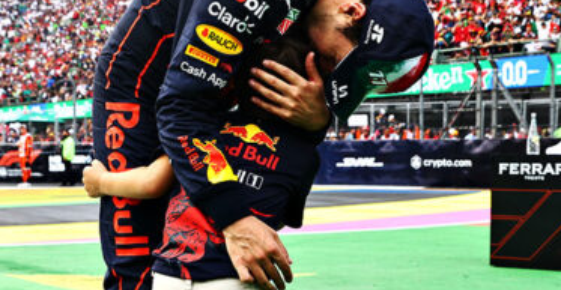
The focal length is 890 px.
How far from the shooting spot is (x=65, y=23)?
49624 mm

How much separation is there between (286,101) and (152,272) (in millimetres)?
533

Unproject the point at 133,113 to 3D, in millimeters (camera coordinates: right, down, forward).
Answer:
(-392, -83, 2382)

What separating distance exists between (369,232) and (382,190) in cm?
1078

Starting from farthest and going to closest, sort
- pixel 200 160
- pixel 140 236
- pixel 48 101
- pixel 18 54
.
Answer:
pixel 18 54 > pixel 48 101 > pixel 140 236 > pixel 200 160

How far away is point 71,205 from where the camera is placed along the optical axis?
52.2 feet

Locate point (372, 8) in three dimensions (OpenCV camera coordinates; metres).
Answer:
(0.20, -0.30, 1.96)

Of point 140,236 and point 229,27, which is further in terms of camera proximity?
point 140,236

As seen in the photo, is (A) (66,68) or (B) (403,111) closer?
(B) (403,111)

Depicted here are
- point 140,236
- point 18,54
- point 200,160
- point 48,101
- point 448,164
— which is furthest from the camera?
point 18,54

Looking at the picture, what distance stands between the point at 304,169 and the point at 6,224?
34.6 feet

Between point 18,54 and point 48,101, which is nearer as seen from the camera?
point 48,101

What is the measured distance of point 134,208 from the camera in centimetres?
232

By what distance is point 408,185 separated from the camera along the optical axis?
2264cm

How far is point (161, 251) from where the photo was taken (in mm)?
2012

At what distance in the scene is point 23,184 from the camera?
82.4ft

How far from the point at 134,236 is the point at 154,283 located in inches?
13.1

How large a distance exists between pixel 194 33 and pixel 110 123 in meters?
0.56

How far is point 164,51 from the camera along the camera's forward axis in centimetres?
235

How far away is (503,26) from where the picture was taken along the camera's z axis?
2544cm

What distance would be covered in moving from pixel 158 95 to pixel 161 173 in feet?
0.62

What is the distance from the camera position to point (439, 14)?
28034 mm

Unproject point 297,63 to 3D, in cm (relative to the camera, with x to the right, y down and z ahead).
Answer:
(4, -18, 199)
